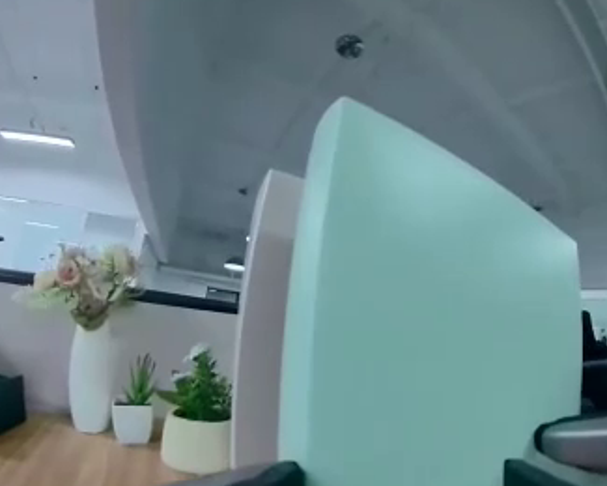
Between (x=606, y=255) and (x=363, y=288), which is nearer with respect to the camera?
(x=363, y=288)

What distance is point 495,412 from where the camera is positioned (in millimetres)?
81

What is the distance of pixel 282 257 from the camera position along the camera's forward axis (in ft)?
0.62

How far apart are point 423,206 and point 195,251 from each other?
661.8cm

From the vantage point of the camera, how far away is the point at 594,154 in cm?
239.4

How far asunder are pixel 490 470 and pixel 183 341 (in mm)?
607

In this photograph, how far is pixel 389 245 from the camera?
0.10 meters

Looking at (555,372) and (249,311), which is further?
(249,311)

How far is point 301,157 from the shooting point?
4175 millimetres

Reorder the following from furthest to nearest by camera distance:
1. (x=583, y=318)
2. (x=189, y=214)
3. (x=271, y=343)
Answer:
(x=189, y=214) > (x=583, y=318) > (x=271, y=343)

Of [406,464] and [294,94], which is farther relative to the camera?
[294,94]

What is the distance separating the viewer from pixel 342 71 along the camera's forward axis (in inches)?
112.34

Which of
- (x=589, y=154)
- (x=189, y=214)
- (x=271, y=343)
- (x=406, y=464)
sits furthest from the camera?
(x=189, y=214)

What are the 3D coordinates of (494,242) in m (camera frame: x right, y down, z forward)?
(0.080, -0.005, 0.105)

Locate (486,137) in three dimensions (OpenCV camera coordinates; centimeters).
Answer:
(204.8, -141.0, 296.8)

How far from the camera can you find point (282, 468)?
66mm

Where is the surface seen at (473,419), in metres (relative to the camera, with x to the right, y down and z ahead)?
(0.062, 0.067, 0.079)

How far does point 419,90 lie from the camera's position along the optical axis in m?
2.77

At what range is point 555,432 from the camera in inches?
3.30

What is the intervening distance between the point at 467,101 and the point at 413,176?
11.122 ft

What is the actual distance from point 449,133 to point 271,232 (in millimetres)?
3634

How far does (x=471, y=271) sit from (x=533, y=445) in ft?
0.33

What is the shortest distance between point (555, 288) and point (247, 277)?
0.18m
